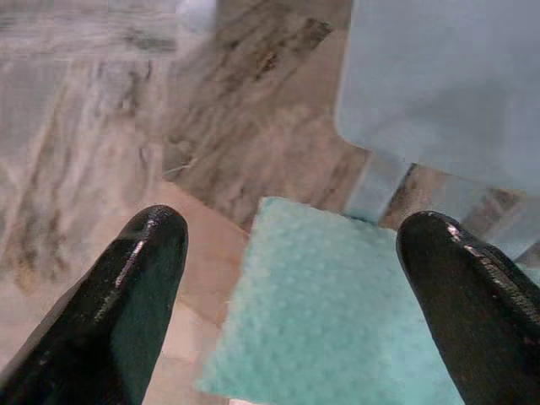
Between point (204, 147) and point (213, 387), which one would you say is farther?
point (204, 147)

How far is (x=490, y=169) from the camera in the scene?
324mm

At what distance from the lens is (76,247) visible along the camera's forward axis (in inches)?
28.72

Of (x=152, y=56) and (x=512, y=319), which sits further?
(x=152, y=56)

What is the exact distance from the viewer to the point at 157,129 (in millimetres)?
893

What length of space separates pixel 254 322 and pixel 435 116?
258mm

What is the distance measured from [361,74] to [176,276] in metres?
0.245

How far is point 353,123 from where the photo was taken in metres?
0.318

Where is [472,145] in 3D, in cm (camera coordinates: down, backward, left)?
(-5.4, -30.9, -18.0)

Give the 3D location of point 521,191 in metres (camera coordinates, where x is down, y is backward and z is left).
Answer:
(-0.013, -0.334, -0.244)

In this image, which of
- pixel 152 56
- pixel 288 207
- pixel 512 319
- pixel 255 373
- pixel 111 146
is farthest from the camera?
pixel 152 56

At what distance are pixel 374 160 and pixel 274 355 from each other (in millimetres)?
220

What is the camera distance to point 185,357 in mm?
639

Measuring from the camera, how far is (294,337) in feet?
1.098

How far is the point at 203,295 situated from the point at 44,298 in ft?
1.033

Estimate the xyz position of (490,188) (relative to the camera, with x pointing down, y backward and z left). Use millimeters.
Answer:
(-16, -344, -219)

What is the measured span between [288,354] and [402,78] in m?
0.269

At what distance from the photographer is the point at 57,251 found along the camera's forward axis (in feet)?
2.364

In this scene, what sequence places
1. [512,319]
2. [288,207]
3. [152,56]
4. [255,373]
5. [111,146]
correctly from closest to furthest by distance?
1. [512,319]
2. [255,373]
3. [288,207]
4. [111,146]
5. [152,56]

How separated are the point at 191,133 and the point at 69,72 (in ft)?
1.373

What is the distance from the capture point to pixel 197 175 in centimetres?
83.8

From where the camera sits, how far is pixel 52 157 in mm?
831

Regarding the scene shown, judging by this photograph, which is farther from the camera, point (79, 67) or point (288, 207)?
point (79, 67)
